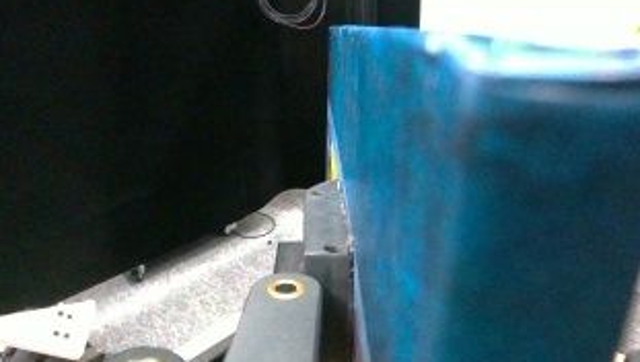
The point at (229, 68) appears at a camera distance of 146cm.
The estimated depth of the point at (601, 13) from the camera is 123cm.
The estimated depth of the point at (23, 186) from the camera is 116cm.
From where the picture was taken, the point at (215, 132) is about 152cm away.
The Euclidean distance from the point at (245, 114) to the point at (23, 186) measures 71cm.
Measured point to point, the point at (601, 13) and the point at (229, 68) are 110cm apart.
